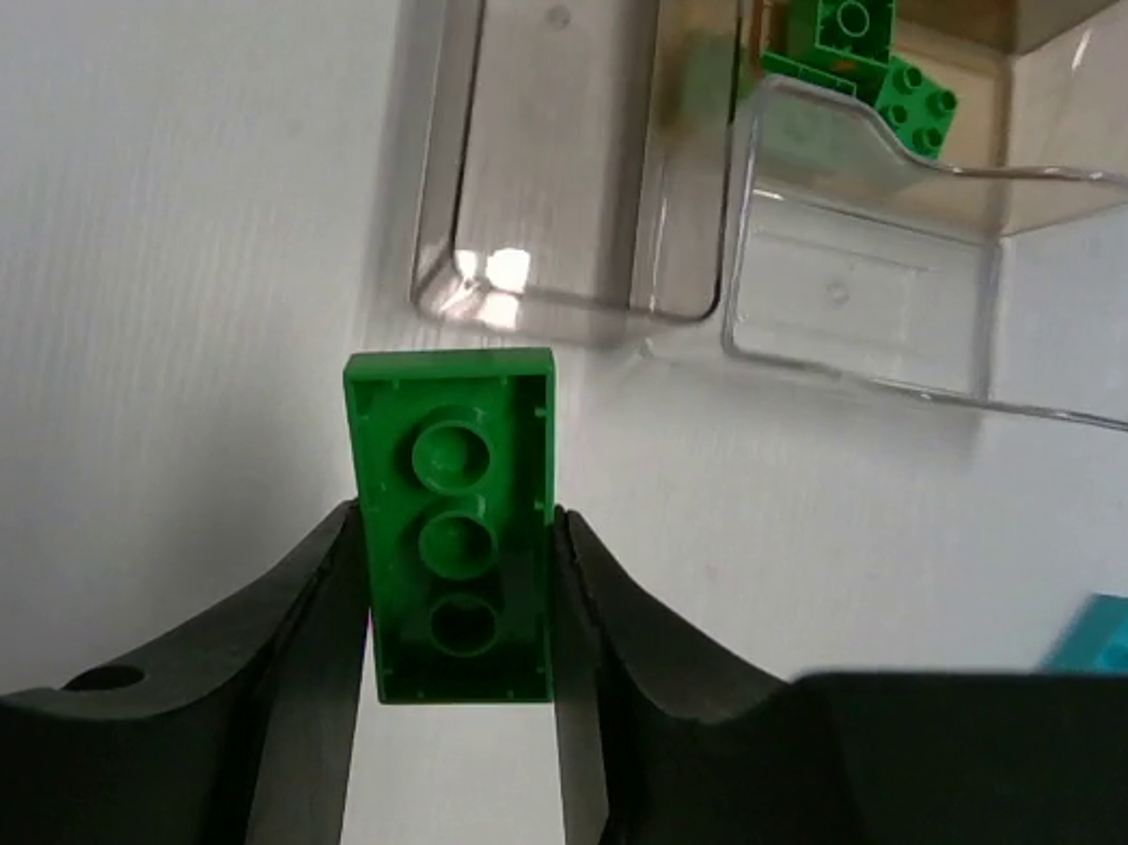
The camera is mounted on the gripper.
[INFO] the green lego at [451, 427] breadth (m): 0.030
[INFO] the green lego at [451, 427] observed depth (m): 0.129
